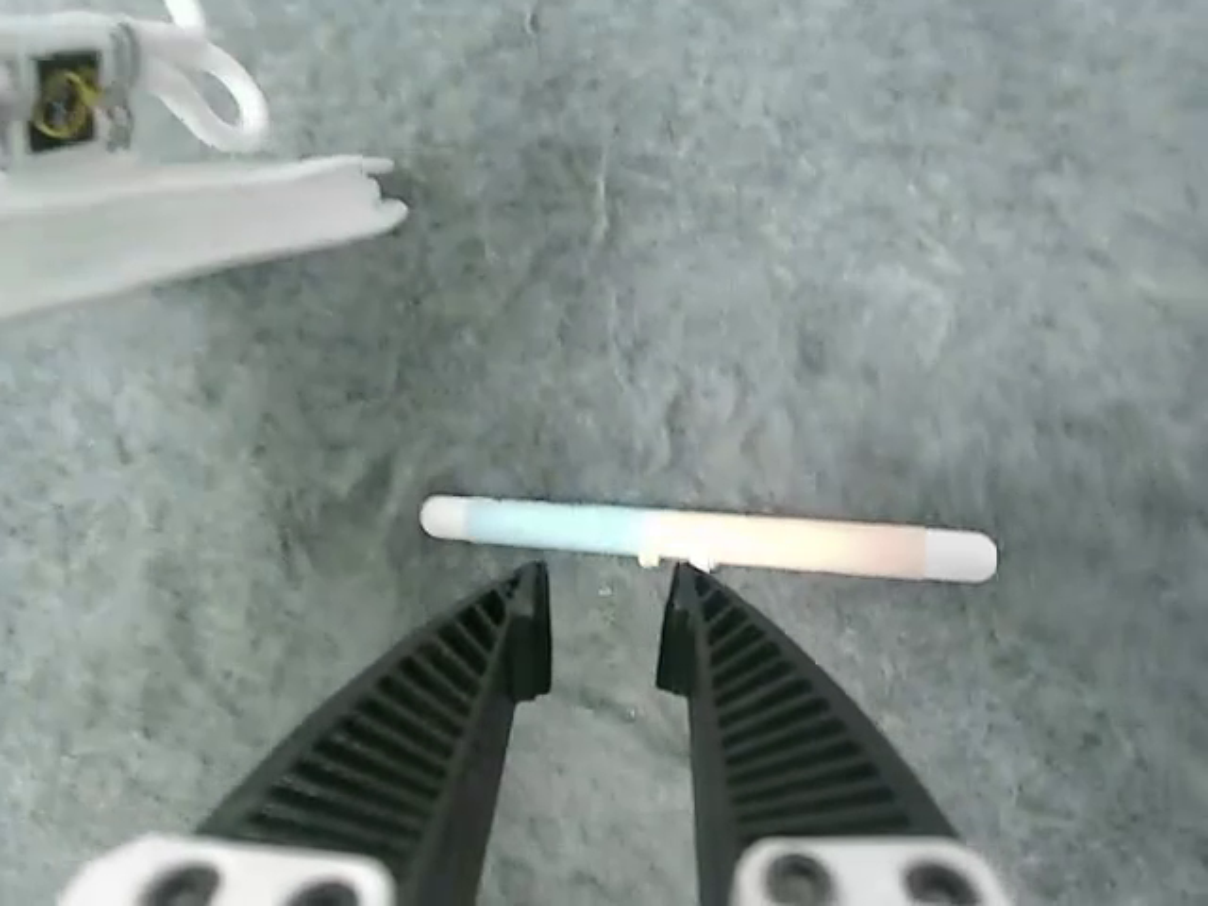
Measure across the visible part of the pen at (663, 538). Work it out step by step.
Actual span: about 14.8 cm
Opposite edges: (419, 522), (997, 560)
Span in pixels = sqrt((997 - 419)^2 + (560 - 522)^2) = 579 px
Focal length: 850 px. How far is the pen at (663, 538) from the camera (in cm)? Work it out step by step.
Depth = focal length * actual span / span in pixels = 850 * 14.8 / 579 = 21.7 cm
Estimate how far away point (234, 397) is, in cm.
27.2
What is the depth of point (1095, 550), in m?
0.192
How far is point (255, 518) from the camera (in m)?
0.259
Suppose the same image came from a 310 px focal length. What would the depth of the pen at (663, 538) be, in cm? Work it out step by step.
Depth = focal length * actual span / span in pixels = 310 * 14.8 / 579 = 7.9 cm
